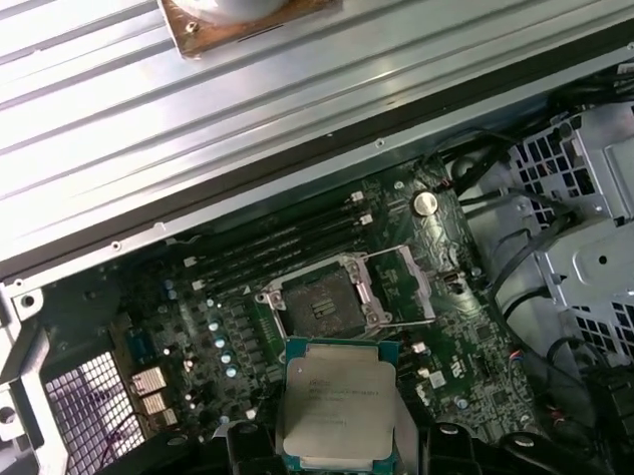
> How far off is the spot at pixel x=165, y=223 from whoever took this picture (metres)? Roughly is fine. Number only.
0.19
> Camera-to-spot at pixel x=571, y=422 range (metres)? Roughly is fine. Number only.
0.33
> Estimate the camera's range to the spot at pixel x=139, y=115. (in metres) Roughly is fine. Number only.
0.37
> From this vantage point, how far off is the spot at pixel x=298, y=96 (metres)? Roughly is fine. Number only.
0.37
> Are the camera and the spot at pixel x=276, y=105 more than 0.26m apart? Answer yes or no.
Yes
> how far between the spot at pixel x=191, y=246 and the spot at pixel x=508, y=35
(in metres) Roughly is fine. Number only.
0.35
